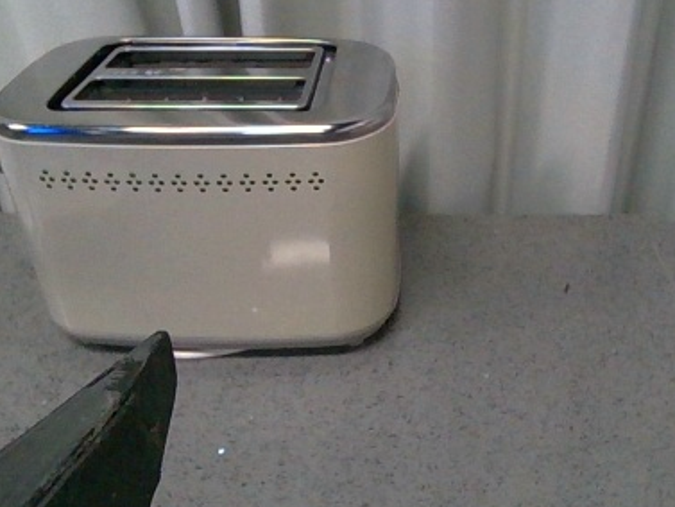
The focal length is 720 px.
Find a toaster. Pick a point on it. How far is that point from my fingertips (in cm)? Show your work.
Where the fingertips would meet: at (450, 352), depth ~ 10.0 cm
Toaster: at (205, 183), depth ~ 42.0 cm
Forward = object depth - fingertip depth = 42.0 - 10.0 = 32.0 cm
Right of the fingertips ~ -11.9 cm
Down from the fingertips ~ -2.7 cm
Distance = sqrt(forward**2 + right**2 + down**2) = sqrt(32.0**2 + (-11.9)**2 + (-2.7)**2) = 34.2 cm
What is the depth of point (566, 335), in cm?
52.1
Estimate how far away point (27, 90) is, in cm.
44.8
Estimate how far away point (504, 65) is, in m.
0.639
